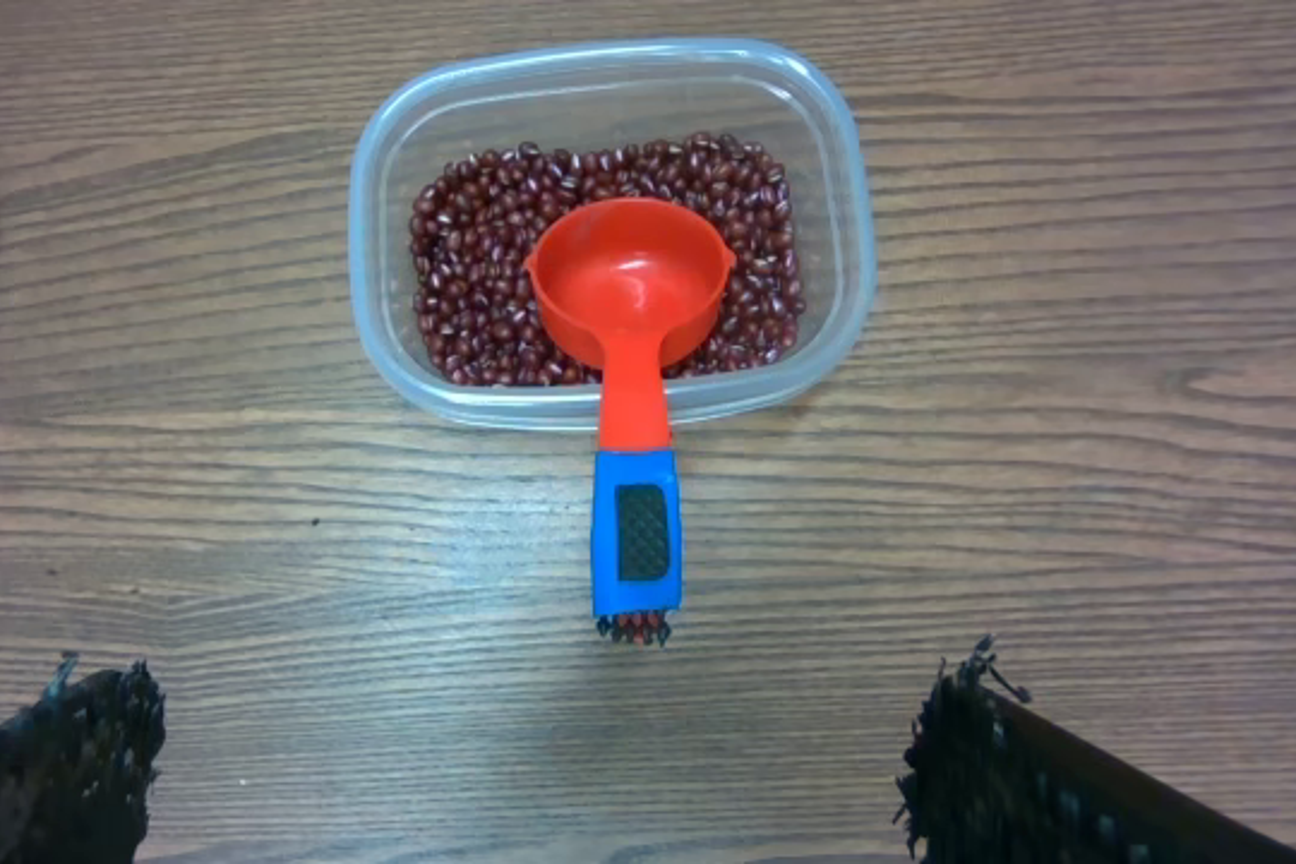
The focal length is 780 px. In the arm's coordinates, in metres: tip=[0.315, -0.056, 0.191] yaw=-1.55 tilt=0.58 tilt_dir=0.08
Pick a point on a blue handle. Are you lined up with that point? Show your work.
Blue handle: at (634, 536)
Spot straight below the gripper: (569, 600)
Offset right in the picture ≈ 0.017 m
Offset up in the picture ≈ 0.023 m
Picture right, in the arm's axes = (cos(yaw), sin(yaw)) = (cos(-1.55), sin(-1.55)) = (0.021, -1.000)
Picture up, in the arm's axes = (-sin(yaw), cos(yaw)) = (1.000, 0.021)
Move = offset right × picture right + offset up × picture up = 0.017 × (0.021, -1.000) + 0.023 × (1.000, 0.021) = (0.023, -0.017) m
Goal = tip + move = (0.315, -0.056) + (0.023, -0.017) = (0.338, -0.073) m
Length of the move = √(0.023² + (-0.017)²) = 0.029 m
Lined up (within 0.02 m)? 0.029 ≥ 0.02, so no
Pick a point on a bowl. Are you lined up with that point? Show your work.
Bowl: at (608, 94)
Spot straight below the gripper: (569, 600)
Offset right in the picture ≈ 0.013 m
Offset up in the picture ≈ 0.167 m
Picture right, in the arm's axes = (cos(yaw), sin(yaw)) = (cos(-1.55), sin(-1.55)) = (0.021, -1.000)
Picture up, in the arm's axes = (-sin(yaw), cos(yaw)) = (1.000, 0.021)
Move = offset right × picture right + offset up × picture up = 0.013 × (0.021, -1.000) + 0.167 × (1.000, 0.021) = (0.167, -0.009) m
Goal = tip + move = (0.315, -0.056) + (0.167, -0.009) = (0.482, -0.065) m
Length of the move = √(0.167² + (-0.009)²) = 0.167 m
Lined up (within 0.02 m)? 0.167 ≥ 0.02, so no
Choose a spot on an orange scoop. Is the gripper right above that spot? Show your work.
Orange scoop: at (630, 262)
Spot straight below the gripper: (569, 600)
Offset right in the picture ≈ 0.022 m
Offset up in the picture ≈ 0.123 m
Picture right, in the arm's axes = (cos(yaw), sin(yaw)) = (cos(-1.55), sin(-1.55)) = (0.021, -1.000)
Picture up, in the arm's axes = (-sin(yaw), cos(yaw)) = (1.000, 0.021)
Move = offset right × picture right + offset up × picture up = 0.022 × (0.021, -1.000) + 0.123 × (1.000, 0.021) = (0.123, -0.019) m
Goal = tip + move = (0.315, -0.056) + (0.123, -0.019) = (0.438, -0.075) m
Length of the move = √(0.123² + (-0.019)²) = 0.124 m
Lined up (within 0.02 m)? 0.124 ≥ 0.02, so no
